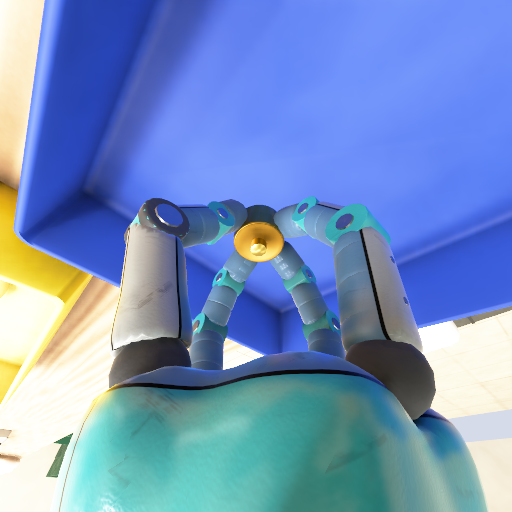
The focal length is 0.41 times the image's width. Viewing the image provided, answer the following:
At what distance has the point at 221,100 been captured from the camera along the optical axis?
0.510 feet

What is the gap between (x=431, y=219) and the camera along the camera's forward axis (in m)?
0.207

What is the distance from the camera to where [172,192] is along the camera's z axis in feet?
0.698

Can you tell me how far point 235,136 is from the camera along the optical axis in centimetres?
17.1

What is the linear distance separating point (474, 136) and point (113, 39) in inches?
9.06

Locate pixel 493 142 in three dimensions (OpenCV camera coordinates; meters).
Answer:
(0.168, -0.080, 0.158)

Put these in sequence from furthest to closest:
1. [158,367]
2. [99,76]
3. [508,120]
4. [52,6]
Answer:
1. [508,120]
2. [99,76]
3. [52,6]
4. [158,367]

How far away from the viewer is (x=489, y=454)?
4.232 metres

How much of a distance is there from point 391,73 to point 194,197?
0.171 meters

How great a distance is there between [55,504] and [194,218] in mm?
67

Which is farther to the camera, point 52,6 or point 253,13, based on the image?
point 253,13

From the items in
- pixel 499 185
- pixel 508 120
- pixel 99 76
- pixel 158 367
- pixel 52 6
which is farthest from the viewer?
pixel 499 185

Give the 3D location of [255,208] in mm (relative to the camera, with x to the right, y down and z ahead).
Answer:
(0, -25, 117)

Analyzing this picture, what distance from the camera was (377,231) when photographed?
0.210ft

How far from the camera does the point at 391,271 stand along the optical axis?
0.055 meters

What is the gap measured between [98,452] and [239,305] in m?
0.263

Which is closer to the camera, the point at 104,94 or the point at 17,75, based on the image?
the point at 104,94

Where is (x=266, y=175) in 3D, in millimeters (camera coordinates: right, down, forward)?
(9, -69, 192)

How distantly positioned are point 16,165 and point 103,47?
0.602ft

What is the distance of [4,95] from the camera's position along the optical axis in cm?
17.5

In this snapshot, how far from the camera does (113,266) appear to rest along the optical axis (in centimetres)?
20.4

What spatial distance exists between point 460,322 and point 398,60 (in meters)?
2.171
